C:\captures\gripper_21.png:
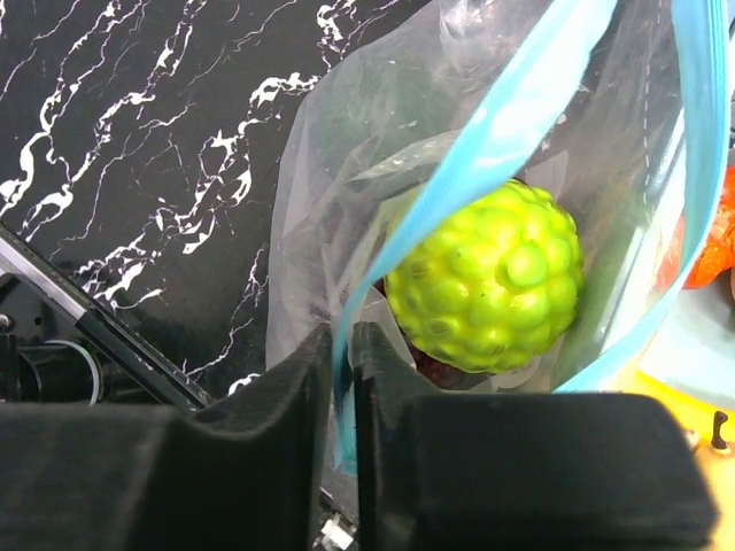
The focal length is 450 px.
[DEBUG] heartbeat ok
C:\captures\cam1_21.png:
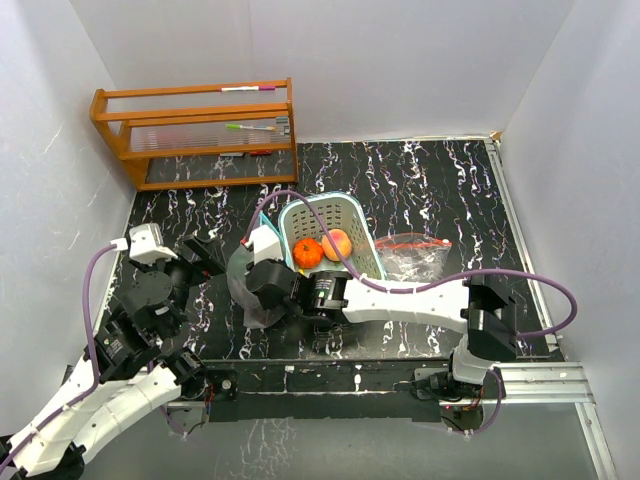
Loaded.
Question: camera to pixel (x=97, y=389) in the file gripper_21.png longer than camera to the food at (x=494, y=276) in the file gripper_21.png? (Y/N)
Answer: Y.

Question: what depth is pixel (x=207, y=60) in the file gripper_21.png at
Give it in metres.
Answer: It's about 0.348 meters away.

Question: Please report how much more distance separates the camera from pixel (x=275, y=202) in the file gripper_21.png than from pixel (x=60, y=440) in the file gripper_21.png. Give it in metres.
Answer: Around 0.299 meters, I think.

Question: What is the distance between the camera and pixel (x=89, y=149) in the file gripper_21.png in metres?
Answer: About 0.354 meters from the camera.

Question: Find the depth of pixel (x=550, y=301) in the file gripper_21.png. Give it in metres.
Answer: 0.143 meters.

